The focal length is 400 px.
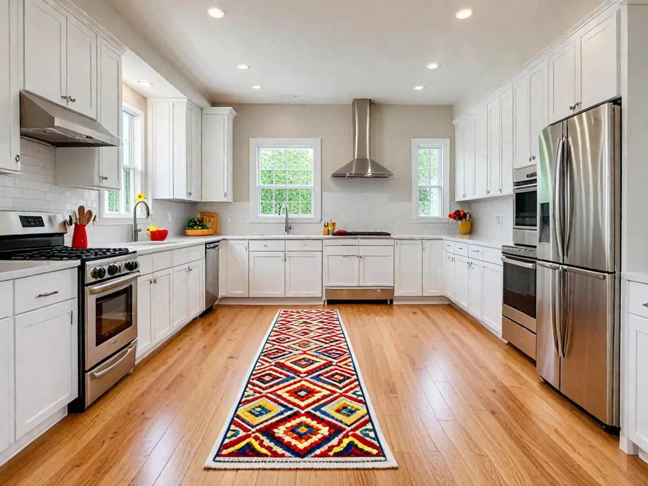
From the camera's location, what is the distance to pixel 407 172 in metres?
5.94

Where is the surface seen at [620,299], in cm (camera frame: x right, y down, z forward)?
(156, 30, 206)

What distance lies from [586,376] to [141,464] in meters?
2.40

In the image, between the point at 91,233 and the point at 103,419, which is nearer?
the point at 103,419

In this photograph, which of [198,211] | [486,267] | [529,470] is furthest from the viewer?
[198,211]

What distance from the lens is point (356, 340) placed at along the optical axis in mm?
3789

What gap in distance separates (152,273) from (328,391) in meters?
1.74

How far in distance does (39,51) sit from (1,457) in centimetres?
221

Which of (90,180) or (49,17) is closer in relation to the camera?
(49,17)

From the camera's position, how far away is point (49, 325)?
82.7 inches

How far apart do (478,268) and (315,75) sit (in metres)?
2.91

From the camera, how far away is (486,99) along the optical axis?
4.53 meters

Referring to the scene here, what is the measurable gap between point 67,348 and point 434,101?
5.32m

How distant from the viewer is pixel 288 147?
5945 millimetres

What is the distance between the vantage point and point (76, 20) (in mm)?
2744

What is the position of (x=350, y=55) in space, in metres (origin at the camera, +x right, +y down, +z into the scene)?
(0.28, -1.96, 4.17)

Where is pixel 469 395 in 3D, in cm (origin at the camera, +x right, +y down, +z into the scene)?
(95, 99, 258)

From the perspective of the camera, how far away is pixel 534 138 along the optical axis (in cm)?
339

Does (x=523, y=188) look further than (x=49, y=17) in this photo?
Yes

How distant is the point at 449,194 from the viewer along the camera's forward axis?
19.3 feet

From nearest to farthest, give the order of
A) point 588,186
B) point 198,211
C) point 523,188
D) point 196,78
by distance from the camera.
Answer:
point 588,186, point 523,188, point 196,78, point 198,211

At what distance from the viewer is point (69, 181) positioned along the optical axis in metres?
3.07

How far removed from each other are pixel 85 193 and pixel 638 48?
397 centimetres
